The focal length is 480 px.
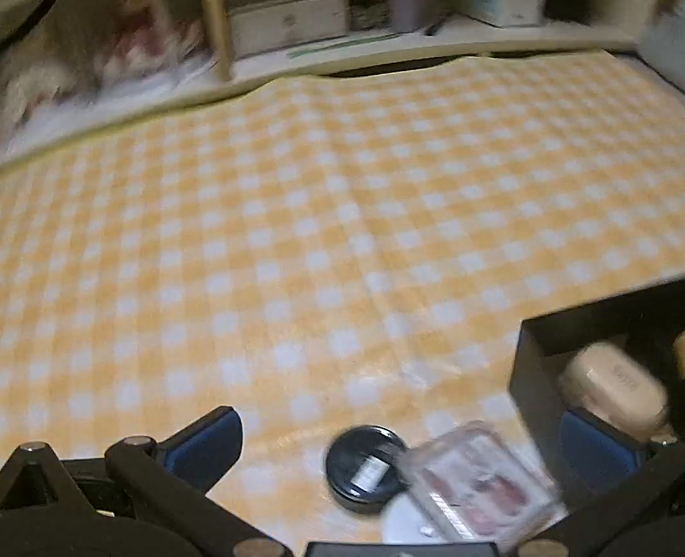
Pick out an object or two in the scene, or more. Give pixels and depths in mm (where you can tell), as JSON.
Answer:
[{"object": "clear plastic case", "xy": [481, 481]}, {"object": "black round lid", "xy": [366, 466], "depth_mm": 250}, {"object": "cloth", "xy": [272, 248], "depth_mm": 387}, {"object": "shelf", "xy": [401, 41], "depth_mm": 612}]

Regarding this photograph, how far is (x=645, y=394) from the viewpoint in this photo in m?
0.232

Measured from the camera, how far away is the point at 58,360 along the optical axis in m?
0.319

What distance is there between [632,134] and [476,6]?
1.196 feet

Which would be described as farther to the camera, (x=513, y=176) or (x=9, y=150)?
(x=9, y=150)

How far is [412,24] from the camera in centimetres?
63.2

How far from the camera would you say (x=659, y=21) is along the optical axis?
1.965 feet

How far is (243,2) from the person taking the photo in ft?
1.947

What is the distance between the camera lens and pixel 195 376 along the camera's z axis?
31.1cm

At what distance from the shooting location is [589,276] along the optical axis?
1.129ft

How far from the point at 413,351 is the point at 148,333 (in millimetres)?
194

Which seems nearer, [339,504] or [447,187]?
[339,504]

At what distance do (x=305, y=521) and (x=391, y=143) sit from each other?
36.7 cm

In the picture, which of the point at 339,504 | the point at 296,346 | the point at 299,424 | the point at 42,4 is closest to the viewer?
the point at 339,504

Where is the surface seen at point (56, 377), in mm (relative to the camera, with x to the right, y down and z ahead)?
(-219, 71, 310)

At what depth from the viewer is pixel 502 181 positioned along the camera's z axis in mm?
428

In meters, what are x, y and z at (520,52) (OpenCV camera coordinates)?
(0.258, -0.345, 0.627)

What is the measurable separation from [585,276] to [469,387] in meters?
0.141
